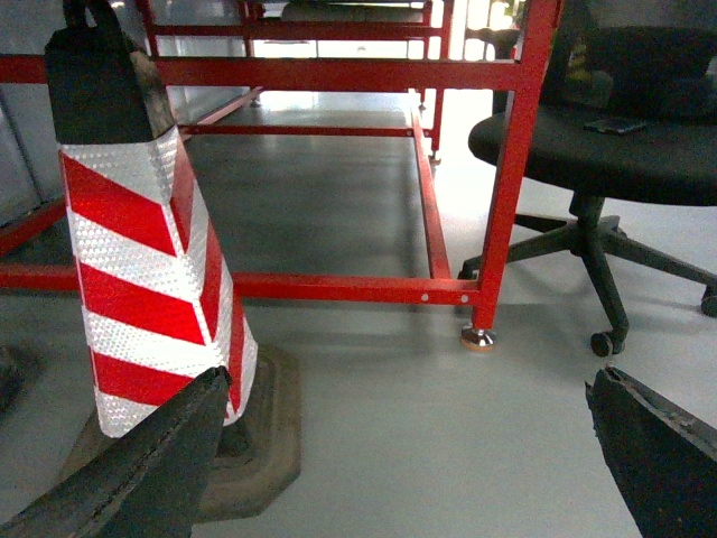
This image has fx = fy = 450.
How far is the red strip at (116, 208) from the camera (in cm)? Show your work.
Physical span ≈ 5.5 cm
Endpoints: (106, 227), (127, 188)
Apparent span = √((127 - 106)² + (227 - 188)²) = 44 px
Distance = focal length × physical span / apparent span = 450 × 5.5 / 44 = 56.2 cm
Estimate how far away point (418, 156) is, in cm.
173.8
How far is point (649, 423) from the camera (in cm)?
7.8
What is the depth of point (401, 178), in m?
1.94
